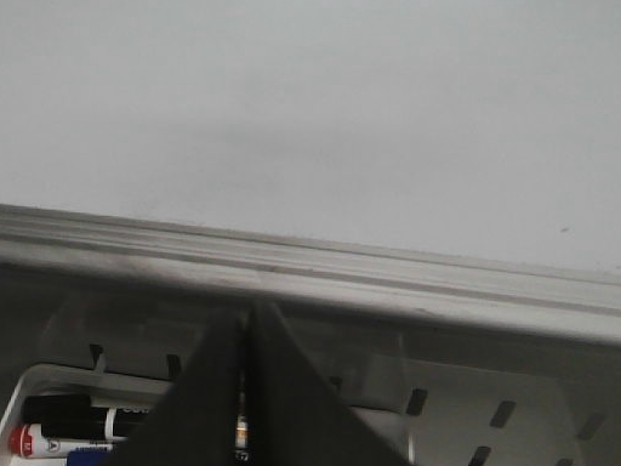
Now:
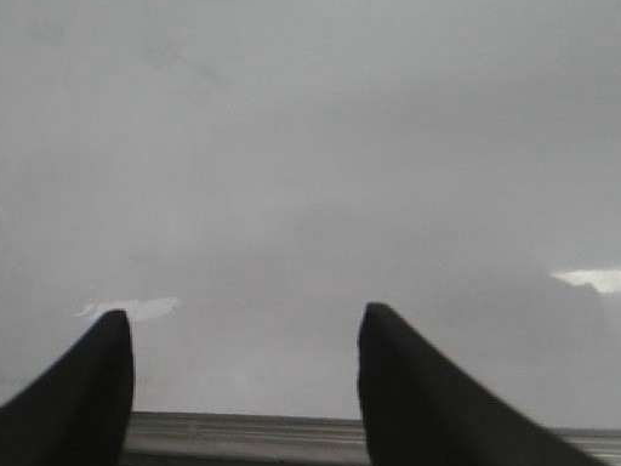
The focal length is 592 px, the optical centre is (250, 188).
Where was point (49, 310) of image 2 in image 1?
out of view
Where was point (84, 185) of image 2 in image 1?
out of view
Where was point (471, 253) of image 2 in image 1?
[287, 24]
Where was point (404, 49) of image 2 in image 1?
out of view
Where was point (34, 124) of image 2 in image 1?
out of view
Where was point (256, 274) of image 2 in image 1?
[11, 14]
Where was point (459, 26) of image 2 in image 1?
out of view
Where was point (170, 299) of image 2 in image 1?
out of view
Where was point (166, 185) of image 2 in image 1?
out of view
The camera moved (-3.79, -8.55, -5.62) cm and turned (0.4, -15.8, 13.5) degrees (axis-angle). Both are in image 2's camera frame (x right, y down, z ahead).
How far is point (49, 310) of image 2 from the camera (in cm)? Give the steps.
Same point in image 1: out of view, so can't triangulate
Estimated depth: about 33.0 cm
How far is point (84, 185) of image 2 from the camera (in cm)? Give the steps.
Same point in image 1: out of view, so can't triangulate
Estimated depth: about 32.0 cm
